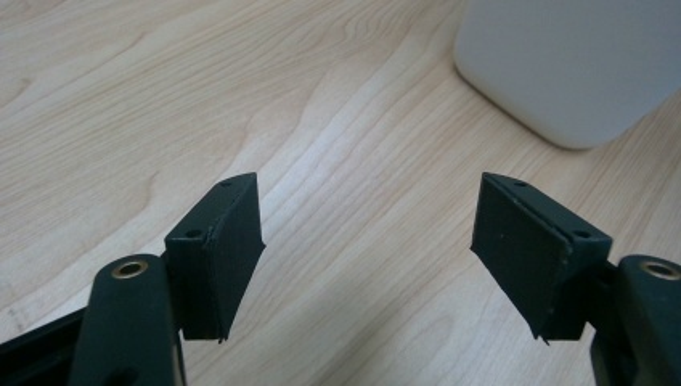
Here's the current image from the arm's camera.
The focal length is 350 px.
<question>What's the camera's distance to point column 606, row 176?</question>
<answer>7.2 inches.</answer>
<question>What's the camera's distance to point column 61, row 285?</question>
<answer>5.1 inches.</answer>
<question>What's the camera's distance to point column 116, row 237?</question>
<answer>5.5 inches.</answer>
